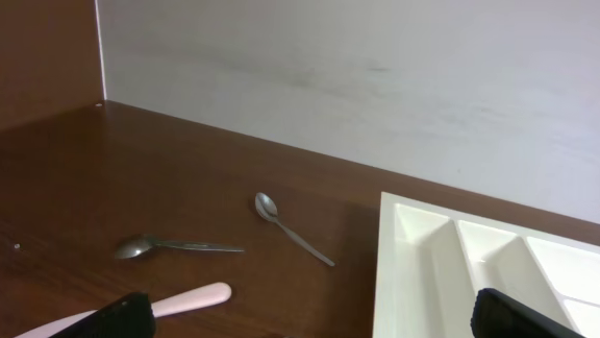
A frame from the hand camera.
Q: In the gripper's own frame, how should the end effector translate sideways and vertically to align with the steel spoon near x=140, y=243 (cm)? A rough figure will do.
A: left by 18 centimetres, down by 13 centimetres
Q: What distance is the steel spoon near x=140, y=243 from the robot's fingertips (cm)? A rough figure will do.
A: 30 centimetres
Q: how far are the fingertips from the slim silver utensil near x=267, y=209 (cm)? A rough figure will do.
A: 35 centimetres
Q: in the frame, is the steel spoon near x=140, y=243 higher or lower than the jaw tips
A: higher
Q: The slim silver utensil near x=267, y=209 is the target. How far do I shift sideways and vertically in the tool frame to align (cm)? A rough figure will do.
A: left by 6 centimetres, down by 15 centimetres
